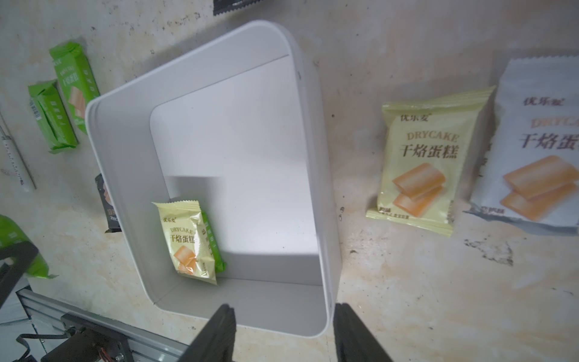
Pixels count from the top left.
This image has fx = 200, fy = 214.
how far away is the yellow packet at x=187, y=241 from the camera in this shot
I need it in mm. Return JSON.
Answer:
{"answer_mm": 194}
